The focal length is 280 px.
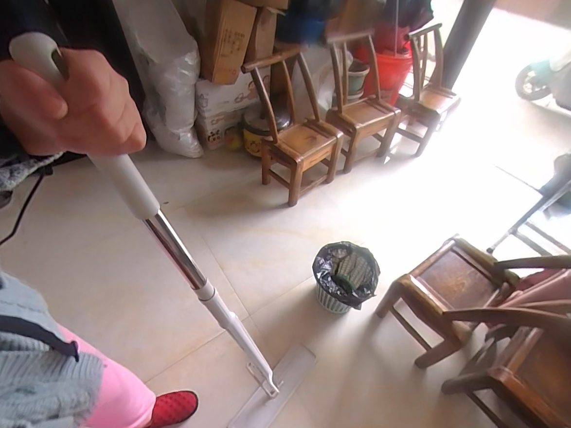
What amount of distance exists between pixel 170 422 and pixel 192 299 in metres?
0.427

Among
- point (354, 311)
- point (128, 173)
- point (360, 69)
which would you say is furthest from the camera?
point (360, 69)

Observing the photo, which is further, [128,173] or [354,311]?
[354,311]

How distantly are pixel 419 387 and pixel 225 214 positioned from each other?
1211 millimetres

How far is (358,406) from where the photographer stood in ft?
3.309

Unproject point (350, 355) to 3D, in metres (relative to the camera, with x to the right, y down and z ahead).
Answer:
(0.264, 0.576, 1.132)

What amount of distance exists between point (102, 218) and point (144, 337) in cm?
66.3

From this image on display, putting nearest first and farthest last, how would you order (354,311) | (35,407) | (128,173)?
(128,173) → (35,407) → (354,311)

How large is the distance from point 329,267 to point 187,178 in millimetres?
1090

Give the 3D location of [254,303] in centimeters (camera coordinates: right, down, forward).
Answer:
(-14.3, 40.8, 127.3)

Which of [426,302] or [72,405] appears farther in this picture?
[426,302]

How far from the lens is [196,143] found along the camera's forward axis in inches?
69.61

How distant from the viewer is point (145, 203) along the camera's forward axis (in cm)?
29.0

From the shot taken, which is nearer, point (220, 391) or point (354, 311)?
point (220, 391)

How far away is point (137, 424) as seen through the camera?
2.831ft

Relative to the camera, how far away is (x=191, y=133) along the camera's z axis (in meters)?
1.736

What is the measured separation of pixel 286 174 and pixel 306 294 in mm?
674

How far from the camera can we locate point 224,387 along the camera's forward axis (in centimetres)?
104.2

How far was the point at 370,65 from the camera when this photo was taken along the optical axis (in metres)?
1.761

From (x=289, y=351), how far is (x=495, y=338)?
2.628 feet

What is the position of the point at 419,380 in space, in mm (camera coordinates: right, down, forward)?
(517, 638, 1071)

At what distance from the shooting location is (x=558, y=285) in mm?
981

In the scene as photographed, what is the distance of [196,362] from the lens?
1.096m
